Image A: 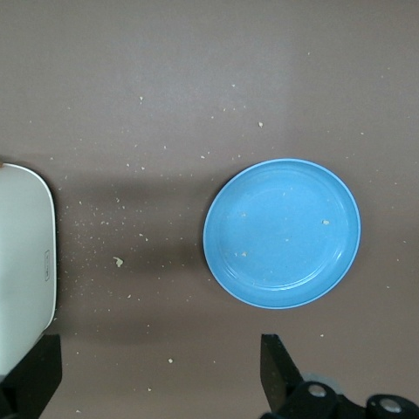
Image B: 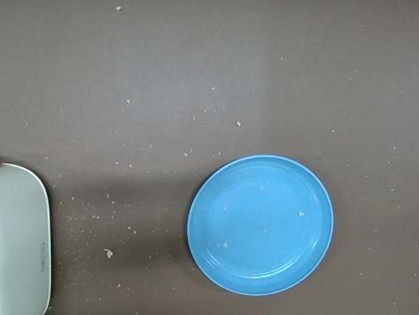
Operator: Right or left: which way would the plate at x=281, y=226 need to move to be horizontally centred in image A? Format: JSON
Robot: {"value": "left"}
